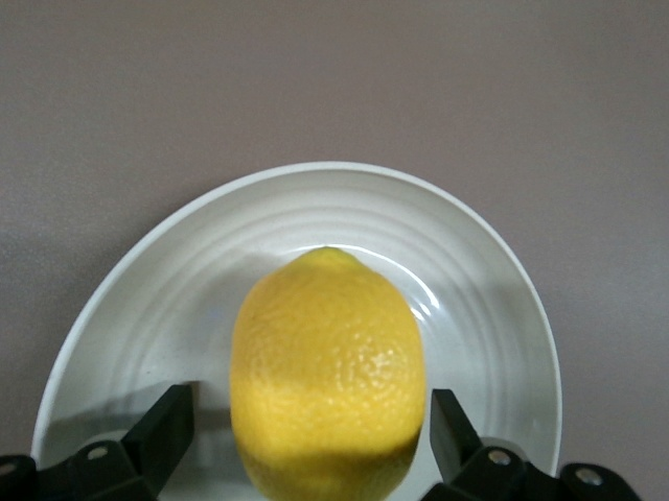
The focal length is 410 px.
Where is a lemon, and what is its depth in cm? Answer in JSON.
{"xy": [328, 367], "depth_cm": 10.4}
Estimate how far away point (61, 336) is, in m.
0.138
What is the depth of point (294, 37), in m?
0.171
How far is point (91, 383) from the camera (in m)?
0.125
